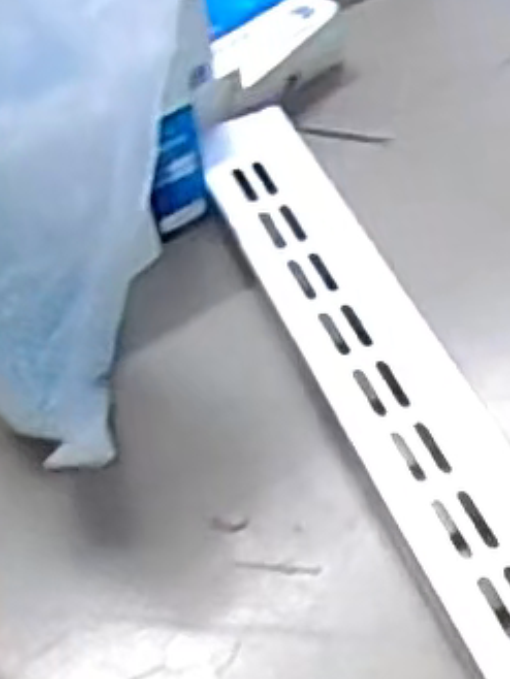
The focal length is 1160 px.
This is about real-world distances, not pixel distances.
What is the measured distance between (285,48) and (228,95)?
9.2 centimetres

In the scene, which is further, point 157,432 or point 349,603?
point 157,432

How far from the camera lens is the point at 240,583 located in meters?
0.59

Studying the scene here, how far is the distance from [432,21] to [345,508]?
0.45 m

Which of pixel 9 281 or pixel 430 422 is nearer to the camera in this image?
pixel 430 422

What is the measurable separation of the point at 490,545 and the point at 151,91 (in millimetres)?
326

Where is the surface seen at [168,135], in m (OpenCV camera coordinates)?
(-0.053, -0.124, 0.726)

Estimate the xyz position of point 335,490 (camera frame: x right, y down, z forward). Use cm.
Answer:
(4.4, 8.2, 62.3)

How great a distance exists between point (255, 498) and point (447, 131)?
0.33m

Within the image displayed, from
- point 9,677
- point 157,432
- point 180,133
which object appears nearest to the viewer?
point 9,677

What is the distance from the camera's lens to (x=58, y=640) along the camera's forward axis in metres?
0.57

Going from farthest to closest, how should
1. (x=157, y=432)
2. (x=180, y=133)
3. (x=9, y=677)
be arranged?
1. (x=180, y=133)
2. (x=157, y=432)
3. (x=9, y=677)

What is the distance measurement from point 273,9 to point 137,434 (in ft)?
1.18

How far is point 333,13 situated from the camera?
85.4cm

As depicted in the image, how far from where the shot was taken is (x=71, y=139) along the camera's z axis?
0.68 m

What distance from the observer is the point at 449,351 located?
2.151 feet

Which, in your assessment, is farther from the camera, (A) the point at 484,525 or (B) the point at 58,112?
(B) the point at 58,112

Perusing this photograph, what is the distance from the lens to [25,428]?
2.092ft

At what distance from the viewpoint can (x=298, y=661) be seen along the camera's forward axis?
55.8cm

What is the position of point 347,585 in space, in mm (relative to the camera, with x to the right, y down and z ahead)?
(47, 125, 584)

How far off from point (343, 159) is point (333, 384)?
0.20 metres

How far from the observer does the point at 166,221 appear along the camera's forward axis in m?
0.75

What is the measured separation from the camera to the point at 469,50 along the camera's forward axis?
2.892 feet
